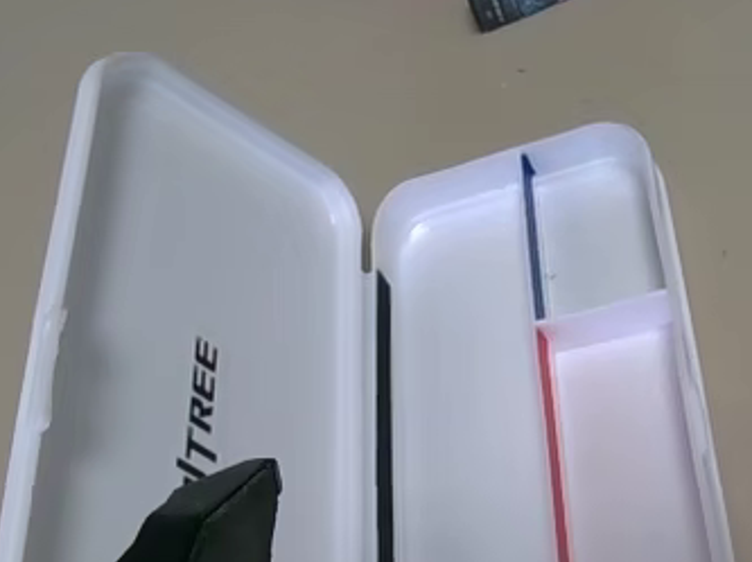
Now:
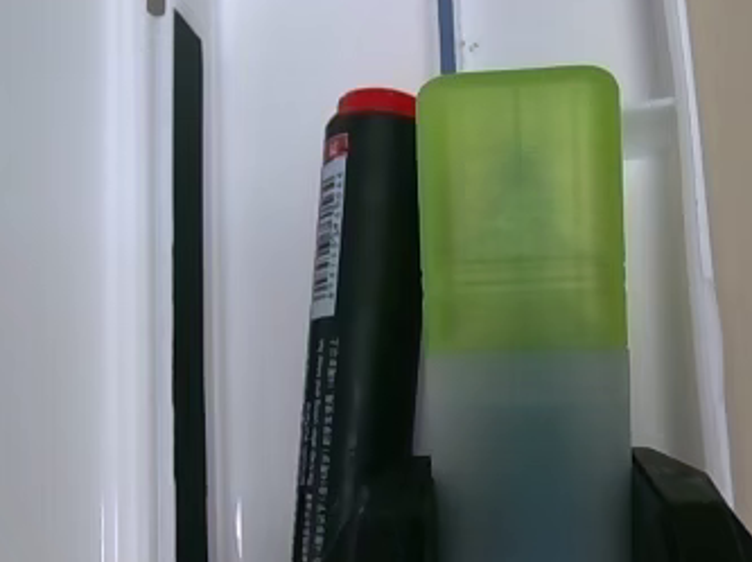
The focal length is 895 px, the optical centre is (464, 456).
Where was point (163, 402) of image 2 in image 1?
[367, 490]
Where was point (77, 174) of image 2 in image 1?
[321, 359]
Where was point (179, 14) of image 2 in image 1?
[379, 271]
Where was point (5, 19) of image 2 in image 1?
[288, 278]
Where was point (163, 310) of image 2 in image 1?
[367, 436]
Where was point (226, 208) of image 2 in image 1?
[404, 378]
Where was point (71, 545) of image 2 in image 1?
out of view
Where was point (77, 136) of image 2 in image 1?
[321, 339]
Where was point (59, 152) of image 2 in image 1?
[312, 347]
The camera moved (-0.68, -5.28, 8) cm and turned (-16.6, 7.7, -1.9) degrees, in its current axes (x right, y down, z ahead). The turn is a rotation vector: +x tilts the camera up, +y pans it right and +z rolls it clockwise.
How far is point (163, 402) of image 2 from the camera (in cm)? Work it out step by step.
Same point in image 1: (367, 490)
Lens distortion: small
Without the rotation = (367, 490) rotated by (16.6, -7.7, 1.9) degrees = (240, 217)
Disparity in y = 217 - 402 = -185 px
Pixels from centre = 217 - 456 = -239 px
Depth = (focal length * move down - pixels from centre * move ahead) / disparity = (895 * (-5.28) - (-239) * 8) / (-185) = (-4725.6 - (-1912)) / (-185) = -2813.6 / (-185) = 15.2 cm
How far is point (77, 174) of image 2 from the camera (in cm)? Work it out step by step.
Same point in image 1: (321, 359)
Lens distortion: small
Without the rotation = (321, 359) rotated by (16.6, -7.7, 1.9) degrees = (185, 64)
Disparity in y = 64 - 174 = -110 px
Pixels from centre = 64 - 456 = -392 px
Depth = (focal length * move down - pixels from centre * move ahead) / disparity = (895 * (-5.28) - (-392) * 8) / (-110) = (-4725.6 - (-3136)) / (-110) = -1589.6 / (-110) = 14.5 cm
